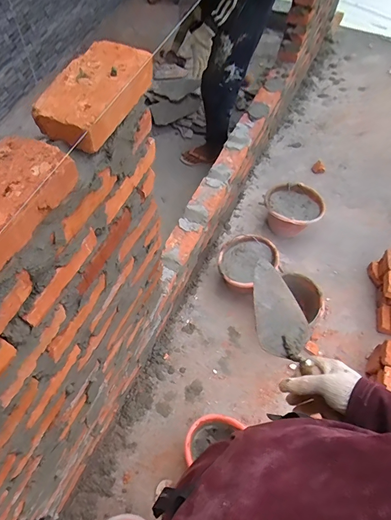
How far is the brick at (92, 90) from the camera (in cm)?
54.9
